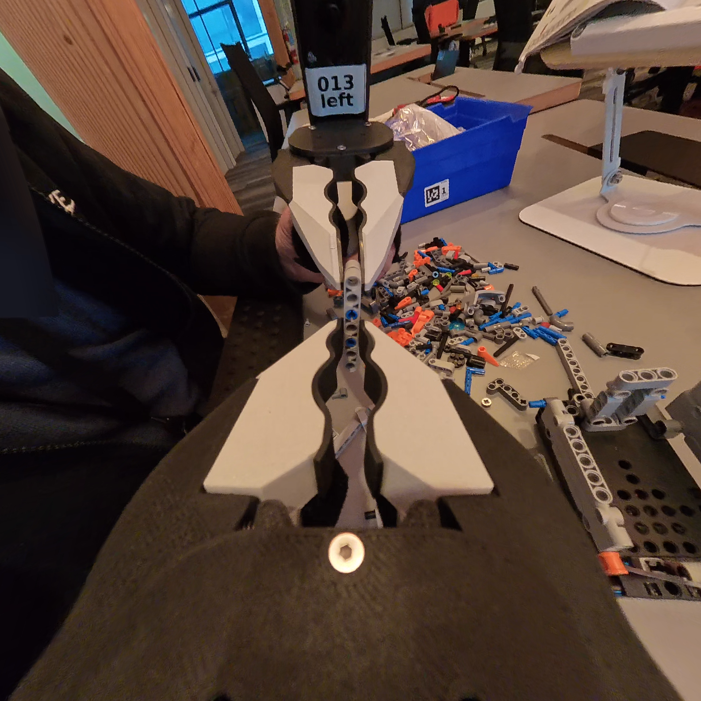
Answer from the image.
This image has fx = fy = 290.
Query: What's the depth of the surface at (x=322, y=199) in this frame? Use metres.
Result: It's roughly 0.162m from the lens.
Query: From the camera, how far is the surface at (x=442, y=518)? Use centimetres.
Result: It's roughly 6.0cm from the lens.
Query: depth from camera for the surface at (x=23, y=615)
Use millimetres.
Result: Roughly 171mm.
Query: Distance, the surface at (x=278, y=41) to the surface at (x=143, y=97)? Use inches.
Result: They're about 187.6in apart.
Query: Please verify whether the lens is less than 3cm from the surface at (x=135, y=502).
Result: no
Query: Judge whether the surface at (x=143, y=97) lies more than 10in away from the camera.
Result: yes
